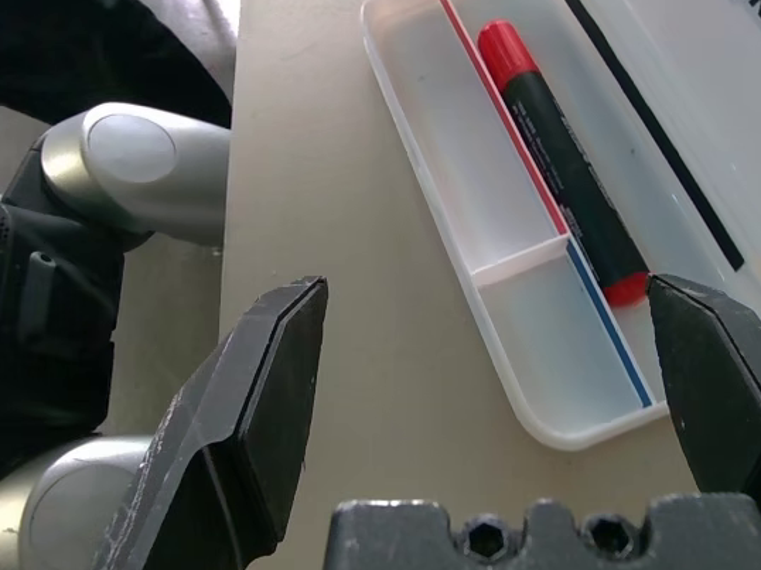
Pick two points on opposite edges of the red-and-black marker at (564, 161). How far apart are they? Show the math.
Actual span ≈ 1.6 cm
Opposite edges: (542, 174), (583, 152)
Apparent span = √((583 - 542)² + (174 - 152)²) = 47 px
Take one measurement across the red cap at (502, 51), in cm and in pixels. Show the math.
Actual span ≈ 1.6 cm
Opposite edges: (485, 61), (522, 42)
Apparent span = √((522 - 485)² + (61 - 42)²) = 42 px
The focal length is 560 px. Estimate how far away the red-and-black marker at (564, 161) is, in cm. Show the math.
Distance = focal length × actual span / apparent span = 560 × 1.6 / 47 = 19.1 cm
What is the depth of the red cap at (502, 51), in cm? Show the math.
Distance = focal length × actual span / apparent span = 560 × 1.6 / 42 = 21.3 cm
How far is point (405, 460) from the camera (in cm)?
17.7
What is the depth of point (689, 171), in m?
0.186
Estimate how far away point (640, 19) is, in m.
0.194
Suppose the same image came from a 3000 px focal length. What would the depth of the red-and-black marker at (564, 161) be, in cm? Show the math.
Distance = focal length × actual span / apparent span = 3000 × 1.6 / 47 = 102.1 cm
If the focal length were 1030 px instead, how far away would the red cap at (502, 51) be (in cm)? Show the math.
Distance = focal length × actual span / apparent span = 1030 × 1.6 / 42 = 39.2 cm
